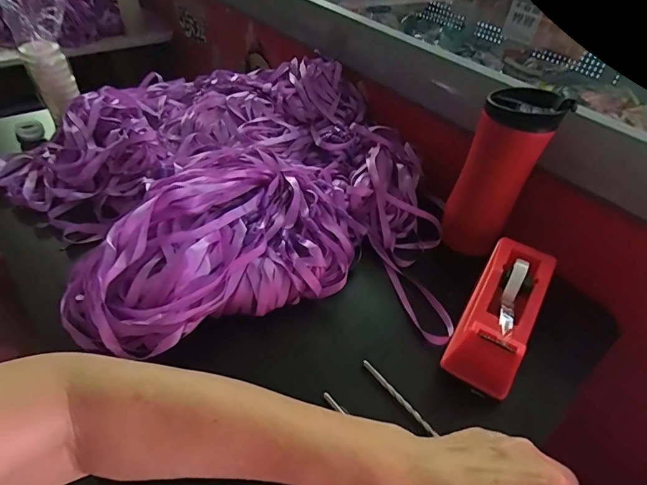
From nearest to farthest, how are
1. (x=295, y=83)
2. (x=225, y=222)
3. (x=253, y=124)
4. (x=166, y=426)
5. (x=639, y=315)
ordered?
(x=166, y=426), (x=225, y=222), (x=639, y=315), (x=253, y=124), (x=295, y=83)

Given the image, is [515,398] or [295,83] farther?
[295,83]

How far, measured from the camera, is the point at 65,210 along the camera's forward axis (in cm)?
49.4

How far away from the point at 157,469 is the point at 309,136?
1.497ft

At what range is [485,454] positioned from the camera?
0.825 ft

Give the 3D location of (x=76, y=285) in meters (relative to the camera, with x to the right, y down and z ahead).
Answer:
(-0.237, 0.041, 0.386)

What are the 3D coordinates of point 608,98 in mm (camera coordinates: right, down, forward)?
(639, -323, 905)

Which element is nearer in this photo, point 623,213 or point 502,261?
point 502,261

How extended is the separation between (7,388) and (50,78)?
1.829 feet

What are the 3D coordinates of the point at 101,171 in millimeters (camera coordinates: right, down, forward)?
(-278, -89, 505)

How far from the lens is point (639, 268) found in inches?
18.50

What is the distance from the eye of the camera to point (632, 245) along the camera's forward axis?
0.477 metres

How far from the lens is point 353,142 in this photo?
565 millimetres

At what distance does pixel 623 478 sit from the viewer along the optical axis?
41.8 centimetres

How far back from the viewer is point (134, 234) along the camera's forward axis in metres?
0.377

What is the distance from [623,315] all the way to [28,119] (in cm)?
88.4

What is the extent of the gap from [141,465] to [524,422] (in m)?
0.417

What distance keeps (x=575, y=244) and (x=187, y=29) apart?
113.9 centimetres

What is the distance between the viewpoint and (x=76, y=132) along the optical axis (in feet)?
1.795

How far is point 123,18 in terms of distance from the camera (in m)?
1.196

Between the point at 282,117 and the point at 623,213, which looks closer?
the point at 623,213

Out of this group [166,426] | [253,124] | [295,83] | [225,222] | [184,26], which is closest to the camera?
[166,426]

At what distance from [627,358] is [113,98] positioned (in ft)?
2.480
